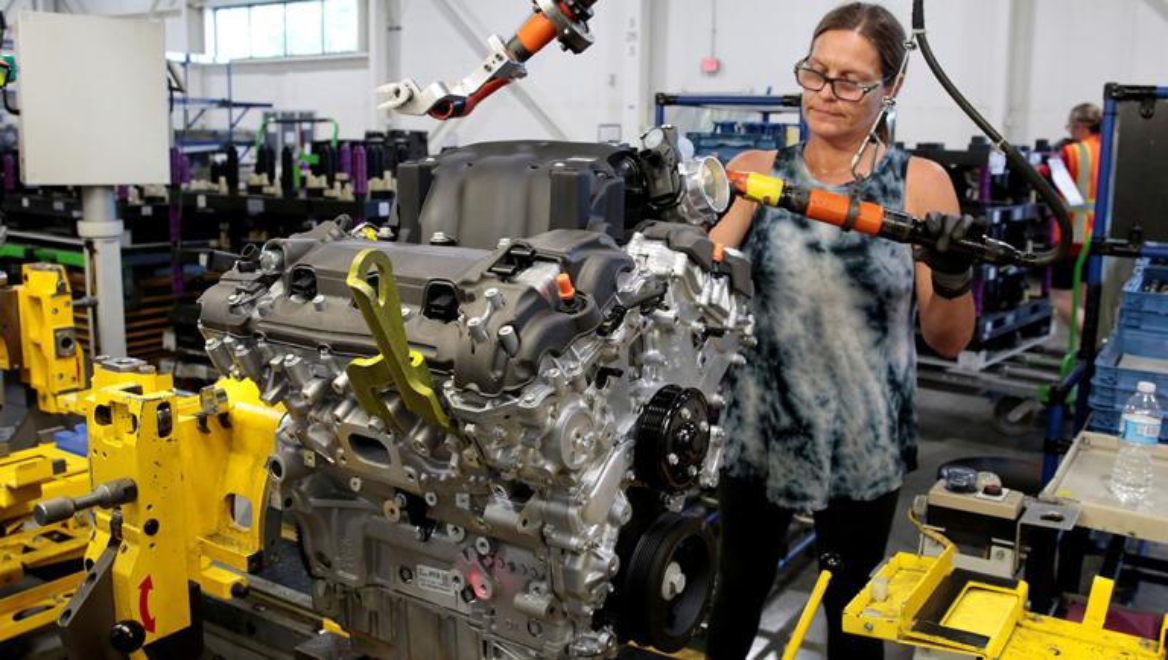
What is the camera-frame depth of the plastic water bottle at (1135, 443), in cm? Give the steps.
Edge pixels: (1148, 381), (1126, 504)
Physical span across the line of sight ~ 30.3 cm
Apparent span = sqrt((1148 - 1126)**2 + (504 - 381)**2) = 125 px
Focal length ~ 1050 px
Depth = focal length * physical span / apparent span = 1050 * 30.3 / 125 = 254.5 cm
